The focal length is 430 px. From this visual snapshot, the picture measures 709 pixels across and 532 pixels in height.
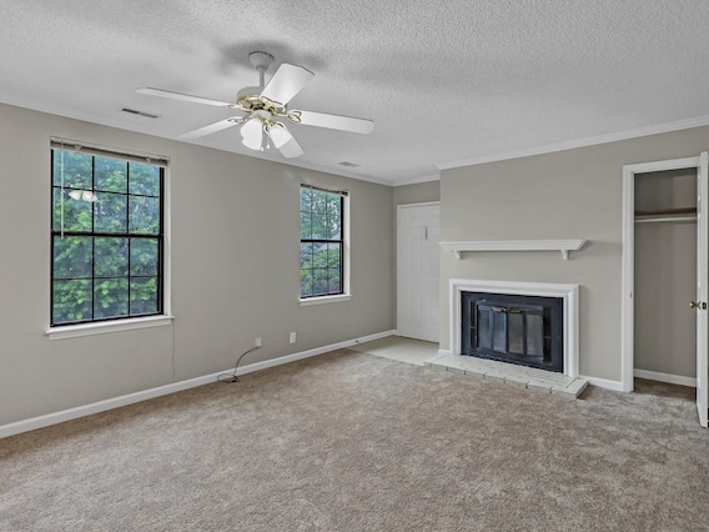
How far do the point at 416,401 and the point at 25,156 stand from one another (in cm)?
361

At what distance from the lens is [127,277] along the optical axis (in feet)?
12.6

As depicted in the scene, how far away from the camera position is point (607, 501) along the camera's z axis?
2199mm

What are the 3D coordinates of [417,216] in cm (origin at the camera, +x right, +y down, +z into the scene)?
(92, -72, 620)

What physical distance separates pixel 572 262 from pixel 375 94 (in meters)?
2.64

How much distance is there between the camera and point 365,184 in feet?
19.8

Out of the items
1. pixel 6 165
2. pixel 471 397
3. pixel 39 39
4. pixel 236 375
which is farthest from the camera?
pixel 236 375

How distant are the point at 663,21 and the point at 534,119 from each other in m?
1.45

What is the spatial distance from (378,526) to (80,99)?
3426mm

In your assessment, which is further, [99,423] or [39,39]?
[99,423]

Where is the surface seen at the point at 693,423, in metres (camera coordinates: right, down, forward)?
(2.51, 1.17, 3.10)

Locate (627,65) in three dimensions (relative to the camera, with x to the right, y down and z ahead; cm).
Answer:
(163, -119, 251)

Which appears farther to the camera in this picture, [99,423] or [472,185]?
[472,185]

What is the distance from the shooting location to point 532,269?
449cm

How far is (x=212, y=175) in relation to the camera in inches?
169

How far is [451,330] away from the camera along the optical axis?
16.7ft

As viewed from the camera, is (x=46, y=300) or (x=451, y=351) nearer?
(x=46, y=300)

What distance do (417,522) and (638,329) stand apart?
3.34 metres

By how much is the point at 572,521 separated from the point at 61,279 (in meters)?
3.85

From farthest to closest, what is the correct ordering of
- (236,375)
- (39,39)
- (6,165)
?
(236,375) → (6,165) → (39,39)

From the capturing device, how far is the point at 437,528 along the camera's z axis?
6.59ft

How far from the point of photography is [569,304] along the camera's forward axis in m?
4.17

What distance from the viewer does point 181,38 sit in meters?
2.24
